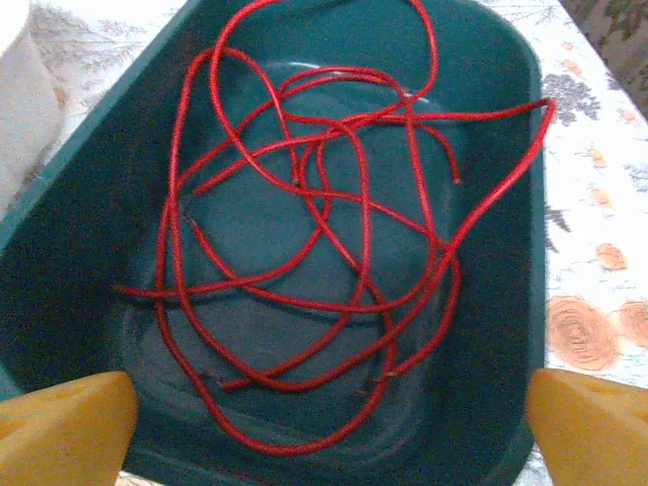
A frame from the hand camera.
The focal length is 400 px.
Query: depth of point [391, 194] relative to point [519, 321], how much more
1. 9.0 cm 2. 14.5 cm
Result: 1.
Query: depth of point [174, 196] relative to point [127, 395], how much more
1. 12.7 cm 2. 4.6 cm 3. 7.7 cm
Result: 3.
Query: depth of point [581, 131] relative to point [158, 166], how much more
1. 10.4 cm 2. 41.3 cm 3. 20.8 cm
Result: 1.
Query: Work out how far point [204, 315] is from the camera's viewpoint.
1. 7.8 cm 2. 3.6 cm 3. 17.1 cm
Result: 3.
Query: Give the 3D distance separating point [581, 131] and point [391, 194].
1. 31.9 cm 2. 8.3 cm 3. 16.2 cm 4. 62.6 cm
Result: 3.
